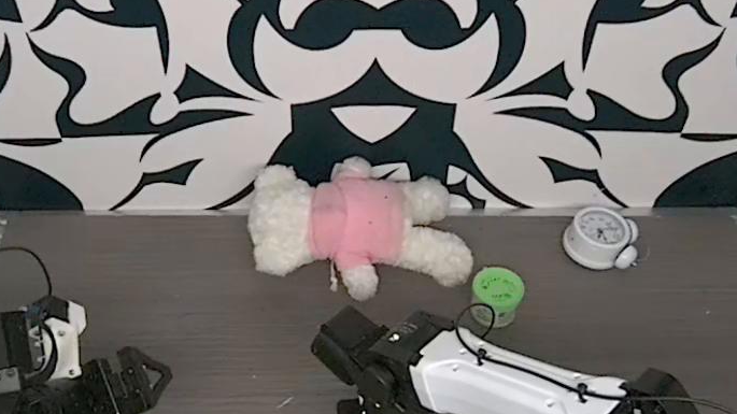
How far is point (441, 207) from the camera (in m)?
1.21
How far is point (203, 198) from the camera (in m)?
1.25
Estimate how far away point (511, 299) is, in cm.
107.9
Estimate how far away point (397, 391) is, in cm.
71.4
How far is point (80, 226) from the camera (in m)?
1.25
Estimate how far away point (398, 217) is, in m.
1.11
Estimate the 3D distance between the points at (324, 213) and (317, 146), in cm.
13.0
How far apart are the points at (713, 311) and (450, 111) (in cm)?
45.8
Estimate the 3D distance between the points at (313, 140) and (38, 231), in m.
0.43
